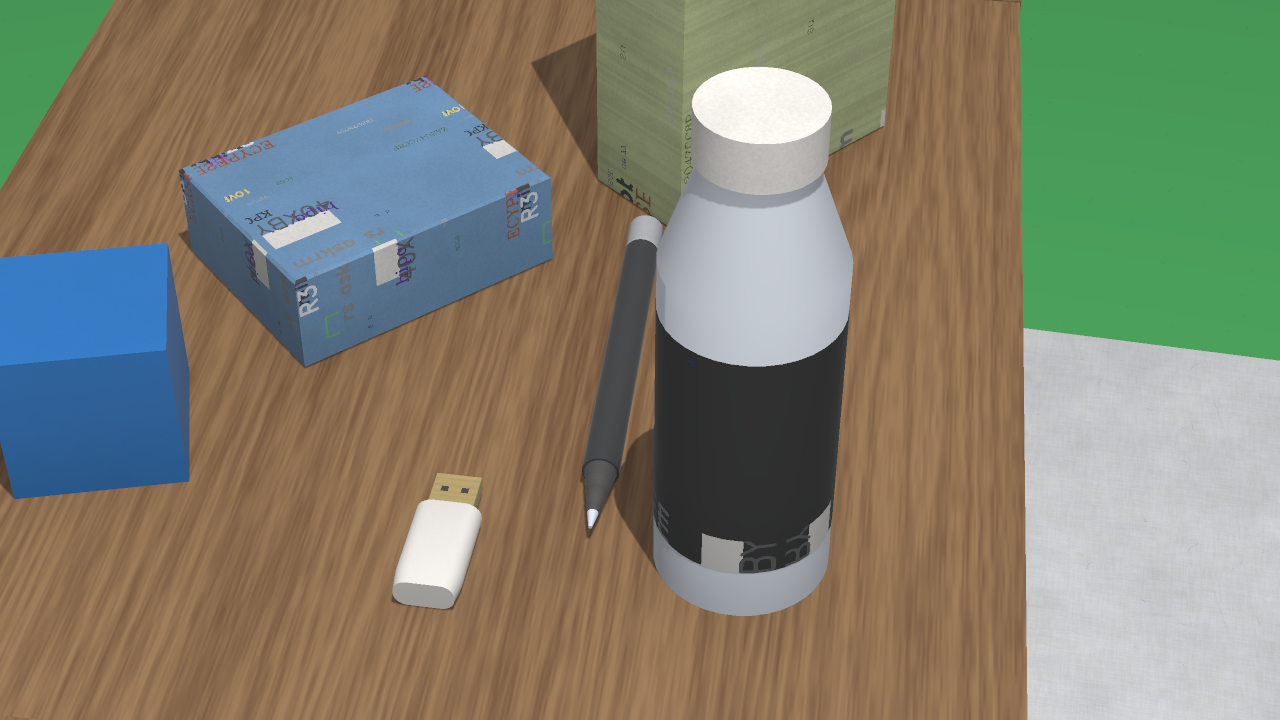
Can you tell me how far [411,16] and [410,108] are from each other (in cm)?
10.8

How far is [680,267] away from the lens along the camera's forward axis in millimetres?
481

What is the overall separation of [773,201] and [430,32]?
1.000ft

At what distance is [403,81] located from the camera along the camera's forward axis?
720mm

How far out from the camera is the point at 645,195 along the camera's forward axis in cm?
66.0

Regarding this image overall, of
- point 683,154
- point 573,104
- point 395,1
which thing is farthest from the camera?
point 395,1

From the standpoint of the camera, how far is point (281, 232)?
0.60 meters

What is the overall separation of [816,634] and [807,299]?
0.10 m

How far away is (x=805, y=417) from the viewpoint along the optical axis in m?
0.50

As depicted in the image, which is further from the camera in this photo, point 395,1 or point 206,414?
point 395,1

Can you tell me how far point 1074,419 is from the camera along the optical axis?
1.26 m

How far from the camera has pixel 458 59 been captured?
2.398ft

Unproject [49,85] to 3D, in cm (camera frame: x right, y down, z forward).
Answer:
(-87.2, -40.5, 321.7)

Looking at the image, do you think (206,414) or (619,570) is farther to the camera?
(206,414)

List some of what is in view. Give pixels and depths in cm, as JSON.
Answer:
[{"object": "plug", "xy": [439, 543], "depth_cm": 54.3}, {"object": "box", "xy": [367, 217], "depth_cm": 61.1}]

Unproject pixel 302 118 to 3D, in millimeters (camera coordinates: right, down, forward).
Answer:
(-109, -78, 703)

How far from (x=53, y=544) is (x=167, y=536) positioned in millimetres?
29

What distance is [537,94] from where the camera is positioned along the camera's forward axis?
71.5 centimetres
